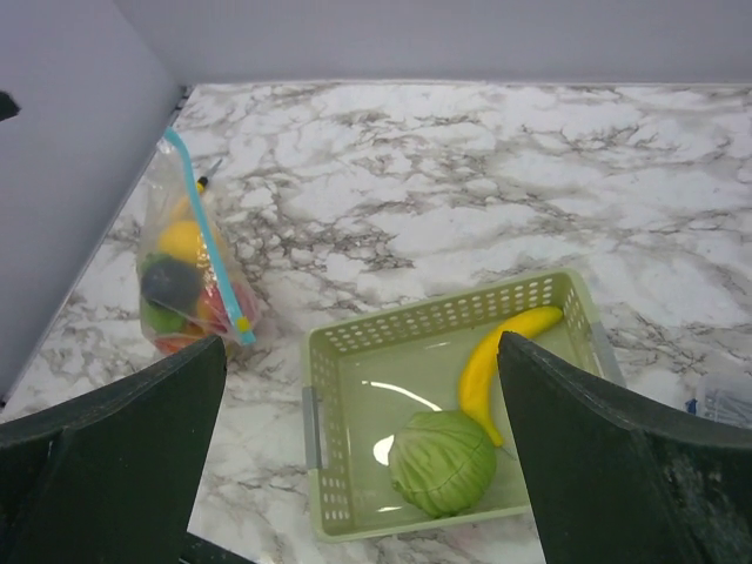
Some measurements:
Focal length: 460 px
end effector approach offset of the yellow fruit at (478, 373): 15.6 centimeters
